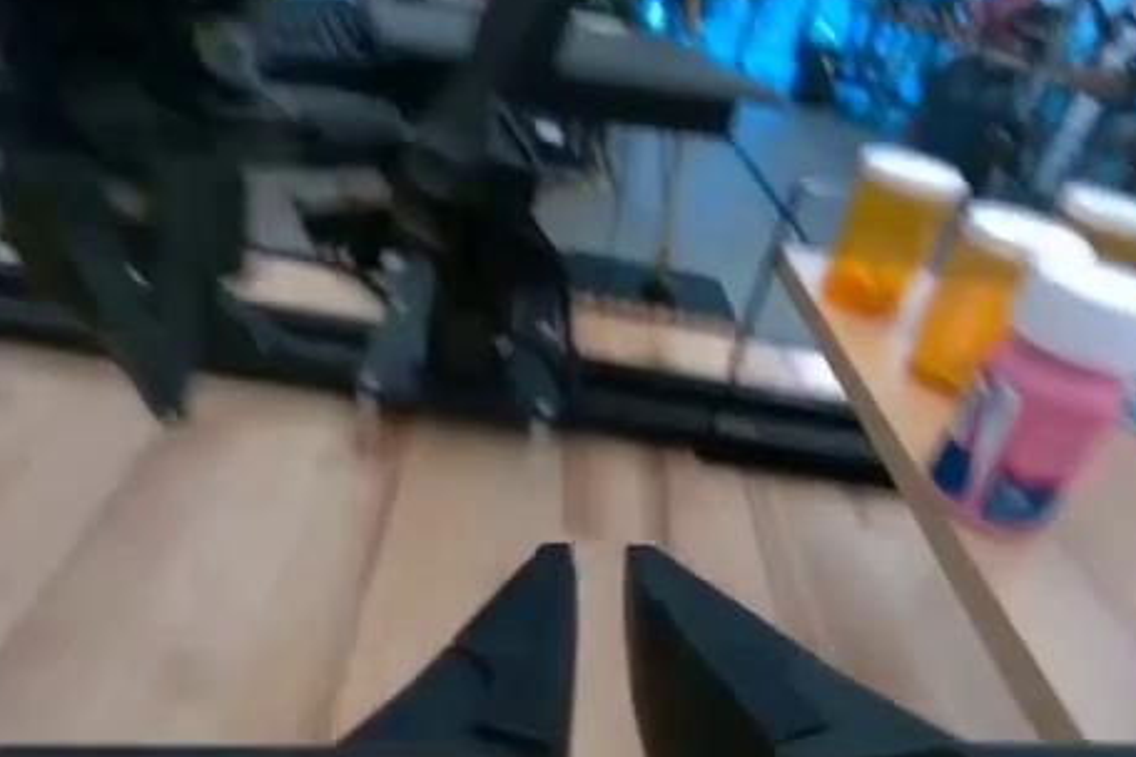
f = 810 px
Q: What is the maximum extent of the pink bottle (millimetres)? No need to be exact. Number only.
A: 88
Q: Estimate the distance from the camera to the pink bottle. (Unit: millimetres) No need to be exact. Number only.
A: 221
